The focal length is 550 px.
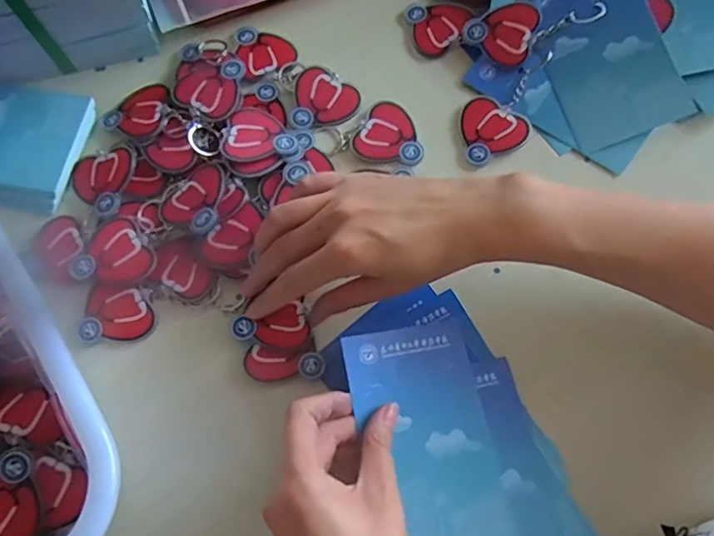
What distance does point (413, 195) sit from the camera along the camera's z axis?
0.315m

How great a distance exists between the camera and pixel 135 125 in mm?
415

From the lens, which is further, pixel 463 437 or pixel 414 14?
pixel 414 14

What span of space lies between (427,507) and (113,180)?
0.304 m

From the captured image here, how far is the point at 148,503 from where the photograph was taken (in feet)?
1.113

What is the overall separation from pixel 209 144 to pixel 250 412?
0.641ft

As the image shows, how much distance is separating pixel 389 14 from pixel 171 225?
24.7cm

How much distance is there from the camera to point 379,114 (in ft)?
1.371

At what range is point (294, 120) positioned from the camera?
16.43 inches

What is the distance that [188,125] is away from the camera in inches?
15.90

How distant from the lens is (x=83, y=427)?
274 mm

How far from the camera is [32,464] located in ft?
1.019

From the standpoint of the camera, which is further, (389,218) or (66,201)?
(66,201)

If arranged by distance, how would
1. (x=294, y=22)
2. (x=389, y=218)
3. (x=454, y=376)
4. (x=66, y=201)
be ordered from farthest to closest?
1. (x=294, y=22)
2. (x=66, y=201)
3. (x=454, y=376)
4. (x=389, y=218)

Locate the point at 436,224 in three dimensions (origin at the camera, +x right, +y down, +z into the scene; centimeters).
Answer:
(4.4, -2.4, 30.4)

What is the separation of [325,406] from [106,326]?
0.167 metres

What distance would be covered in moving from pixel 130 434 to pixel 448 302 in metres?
0.219

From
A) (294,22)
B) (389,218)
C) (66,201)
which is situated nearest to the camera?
(389,218)

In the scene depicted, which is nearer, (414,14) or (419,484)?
(419,484)

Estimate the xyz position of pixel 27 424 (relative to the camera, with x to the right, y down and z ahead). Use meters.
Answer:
(-0.194, 0.092, 0.326)

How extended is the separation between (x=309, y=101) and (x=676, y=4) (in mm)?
282

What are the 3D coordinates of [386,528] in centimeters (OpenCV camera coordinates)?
(1.4, 12.4, 26.5)

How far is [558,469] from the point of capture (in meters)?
0.332
